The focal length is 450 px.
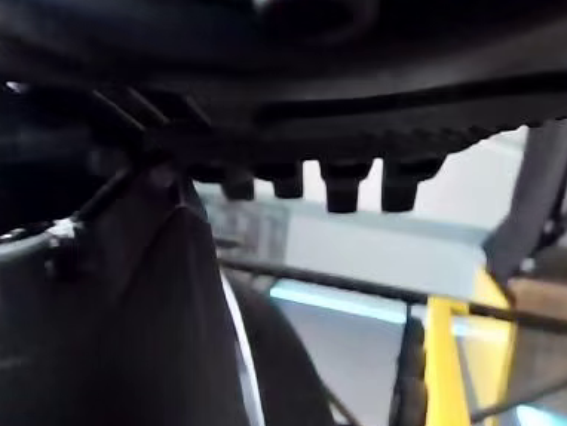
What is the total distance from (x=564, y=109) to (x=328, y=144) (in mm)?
35

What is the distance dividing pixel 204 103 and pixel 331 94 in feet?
0.060

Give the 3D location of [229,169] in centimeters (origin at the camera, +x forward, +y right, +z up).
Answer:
(8.8, -1.1, 0.8)

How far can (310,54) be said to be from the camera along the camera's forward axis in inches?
2.24

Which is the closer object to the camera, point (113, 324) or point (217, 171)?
point (113, 324)

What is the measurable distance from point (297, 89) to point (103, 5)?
25mm

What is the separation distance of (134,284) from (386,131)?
0.149 feet

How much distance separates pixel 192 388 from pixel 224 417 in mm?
13

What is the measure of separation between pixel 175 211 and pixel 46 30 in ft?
0.109

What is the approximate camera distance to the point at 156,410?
0.216 feet

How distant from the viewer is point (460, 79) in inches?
2.46

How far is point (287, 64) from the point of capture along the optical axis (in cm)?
5.8

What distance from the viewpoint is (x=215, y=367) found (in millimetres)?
80

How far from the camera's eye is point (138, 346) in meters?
0.064

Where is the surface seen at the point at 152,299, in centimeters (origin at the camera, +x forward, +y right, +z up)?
(6.7, -2.0, -1.3)

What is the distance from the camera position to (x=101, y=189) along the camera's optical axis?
0.213 feet

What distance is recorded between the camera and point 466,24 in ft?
0.183

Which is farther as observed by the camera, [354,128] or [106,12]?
[354,128]

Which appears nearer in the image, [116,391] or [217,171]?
[116,391]

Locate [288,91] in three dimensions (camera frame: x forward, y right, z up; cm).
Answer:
(6.2, 0.1, 1.6)

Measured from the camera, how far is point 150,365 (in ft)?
0.214
